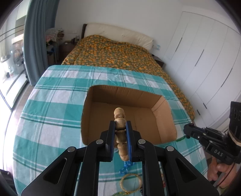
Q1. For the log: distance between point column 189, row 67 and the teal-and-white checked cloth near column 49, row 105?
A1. ~2.44 m.

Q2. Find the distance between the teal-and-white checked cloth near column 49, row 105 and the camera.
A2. ~0.29 m.

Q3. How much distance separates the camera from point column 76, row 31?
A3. ~1.59 m.

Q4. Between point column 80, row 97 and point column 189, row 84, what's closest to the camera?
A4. Point column 80, row 97.

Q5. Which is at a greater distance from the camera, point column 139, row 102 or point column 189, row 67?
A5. Point column 189, row 67.

